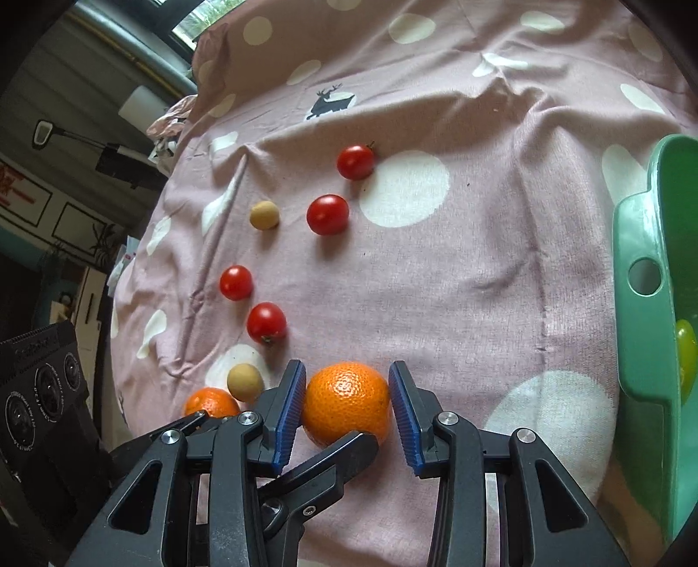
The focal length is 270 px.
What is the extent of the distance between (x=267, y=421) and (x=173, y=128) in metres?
0.736

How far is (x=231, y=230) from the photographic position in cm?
22.4

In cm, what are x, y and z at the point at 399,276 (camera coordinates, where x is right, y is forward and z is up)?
(3.0, 15.8, 1.4)

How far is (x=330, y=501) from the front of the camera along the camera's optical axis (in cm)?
7.4

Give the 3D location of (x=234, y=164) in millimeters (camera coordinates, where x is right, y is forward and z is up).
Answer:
(-125, 250, 148)

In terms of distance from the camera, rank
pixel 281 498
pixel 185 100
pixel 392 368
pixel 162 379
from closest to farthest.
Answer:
pixel 281 498 < pixel 392 368 < pixel 162 379 < pixel 185 100

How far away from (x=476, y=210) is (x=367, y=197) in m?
0.080

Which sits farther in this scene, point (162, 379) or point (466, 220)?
point (162, 379)

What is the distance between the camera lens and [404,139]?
0.181 metres

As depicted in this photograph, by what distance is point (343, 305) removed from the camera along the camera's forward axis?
0.169 meters

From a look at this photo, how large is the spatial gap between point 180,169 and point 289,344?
441 mm

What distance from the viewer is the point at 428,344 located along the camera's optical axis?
137 millimetres

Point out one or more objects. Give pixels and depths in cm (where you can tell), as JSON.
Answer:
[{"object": "pink dotted cloth", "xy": [480, 283], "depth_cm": 13.1}, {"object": "green plastic bowl", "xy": [641, 244]}]

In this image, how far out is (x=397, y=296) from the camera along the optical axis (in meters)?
0.154

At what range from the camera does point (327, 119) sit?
0.641ft

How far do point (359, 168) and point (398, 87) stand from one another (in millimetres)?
137

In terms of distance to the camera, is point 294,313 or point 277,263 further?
point 277,263

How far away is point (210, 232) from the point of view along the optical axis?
0.216 meters
